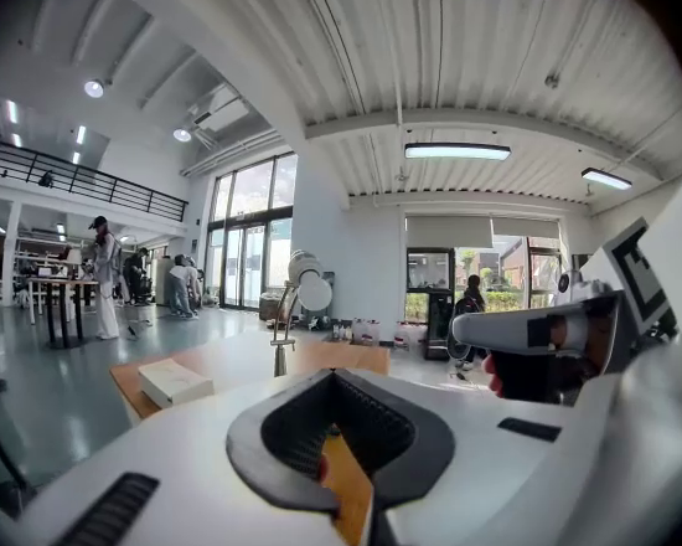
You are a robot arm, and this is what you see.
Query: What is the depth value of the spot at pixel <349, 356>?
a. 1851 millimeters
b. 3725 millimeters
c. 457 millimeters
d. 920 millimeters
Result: d. 920 millimeters
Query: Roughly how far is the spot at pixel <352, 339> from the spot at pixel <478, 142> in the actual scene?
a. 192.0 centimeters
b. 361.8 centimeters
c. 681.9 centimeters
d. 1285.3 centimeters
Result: b. 361.8 centimeters
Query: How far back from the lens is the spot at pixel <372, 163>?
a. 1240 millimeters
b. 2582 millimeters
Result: b. 2582 millimeters
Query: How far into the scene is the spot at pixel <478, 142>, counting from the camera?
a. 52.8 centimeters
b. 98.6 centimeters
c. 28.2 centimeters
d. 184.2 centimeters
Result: d. 184.2 centimeters
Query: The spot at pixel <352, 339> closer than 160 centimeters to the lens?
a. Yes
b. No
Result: b. No
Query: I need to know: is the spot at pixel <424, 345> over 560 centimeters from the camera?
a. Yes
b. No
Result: b. No
